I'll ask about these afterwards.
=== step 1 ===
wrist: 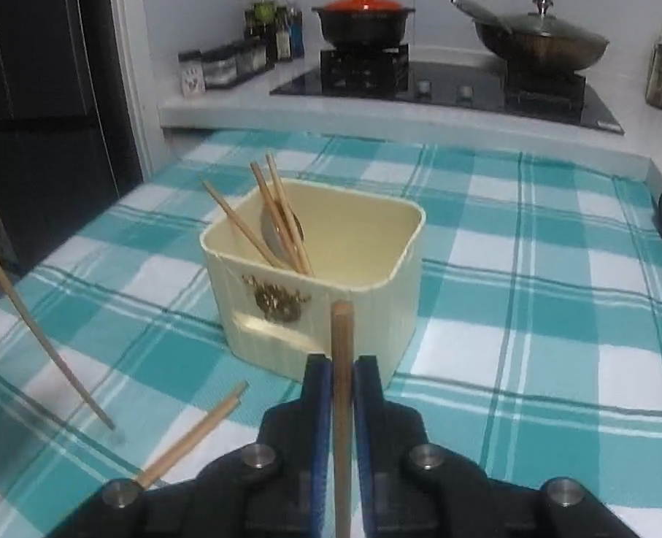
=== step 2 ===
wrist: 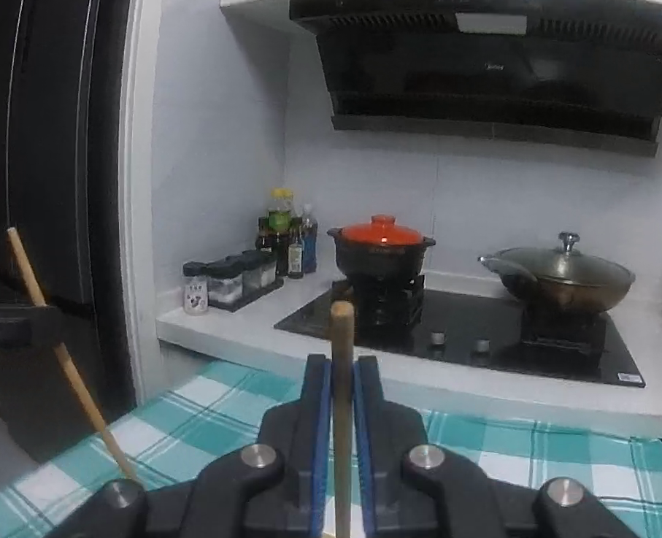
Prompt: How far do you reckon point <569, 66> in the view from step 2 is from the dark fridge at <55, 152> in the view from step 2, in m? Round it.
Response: 1.23 m

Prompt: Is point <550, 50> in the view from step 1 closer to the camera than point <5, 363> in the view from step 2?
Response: yes

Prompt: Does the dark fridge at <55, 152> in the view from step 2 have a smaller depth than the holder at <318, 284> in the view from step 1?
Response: no

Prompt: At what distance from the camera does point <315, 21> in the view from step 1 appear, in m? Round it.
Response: 1.25 m

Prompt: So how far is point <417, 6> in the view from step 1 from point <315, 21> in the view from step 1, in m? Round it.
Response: 0.33 m

